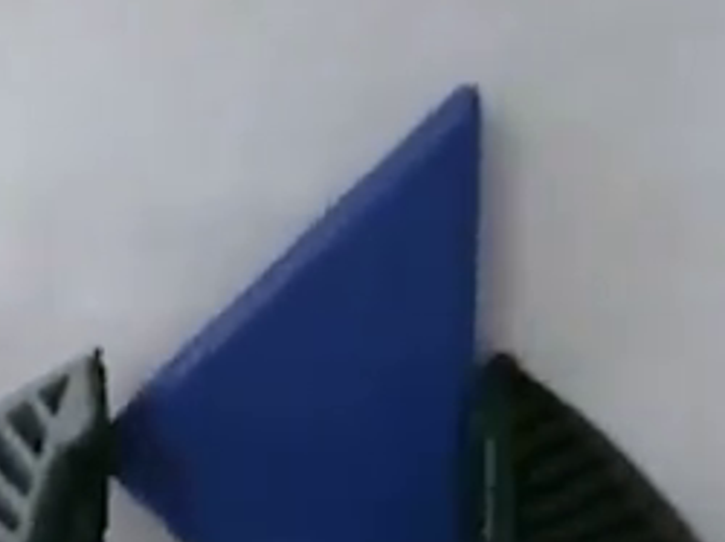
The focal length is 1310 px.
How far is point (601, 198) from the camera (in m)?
0.12
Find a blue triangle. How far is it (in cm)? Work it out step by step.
Position in the image: (294, 447)
Edge pixels: (120, 436), (459, 444)
Size in the image = sqrt((459 - 120)**2 + (444 - 436)**2) = 339 px
Real size ~ 3.0 cm
Distance from the camera = focal length * real size / size in the image = 1310 * 3.0 / 339 = 11.6 cm
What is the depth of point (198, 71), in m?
0.12
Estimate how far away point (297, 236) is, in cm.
11.9
